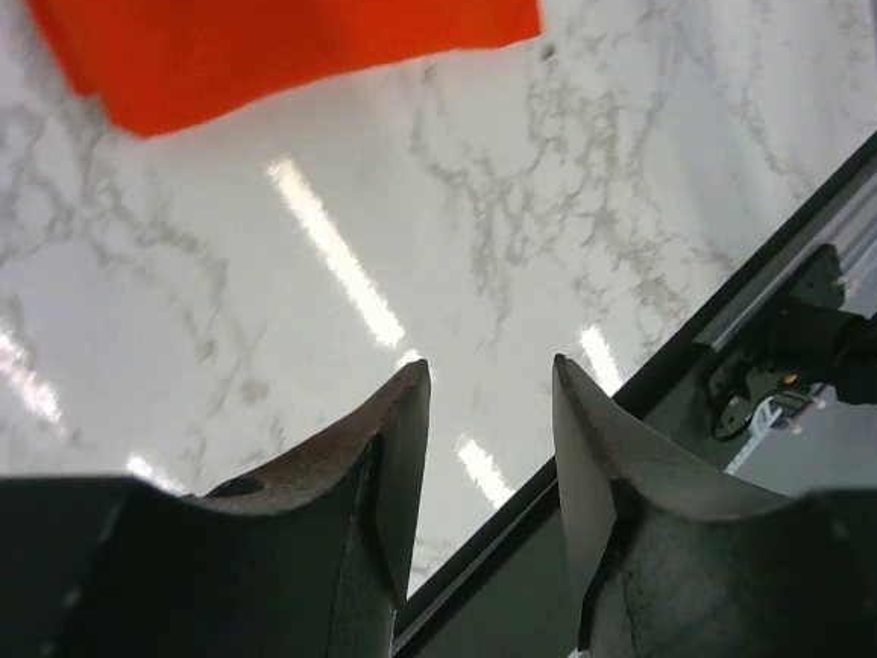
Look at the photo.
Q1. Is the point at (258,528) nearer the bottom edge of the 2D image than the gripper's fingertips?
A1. Yes.

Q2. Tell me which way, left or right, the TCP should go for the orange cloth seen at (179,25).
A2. From the hand's current position, the orange cloth seen at (179,25) is to the left.

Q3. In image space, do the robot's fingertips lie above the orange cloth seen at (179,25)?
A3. No.

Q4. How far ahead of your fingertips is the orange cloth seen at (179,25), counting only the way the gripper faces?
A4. The axial distance from the jaws to the orange cloth seen at (179,25) is 14.9 cm.

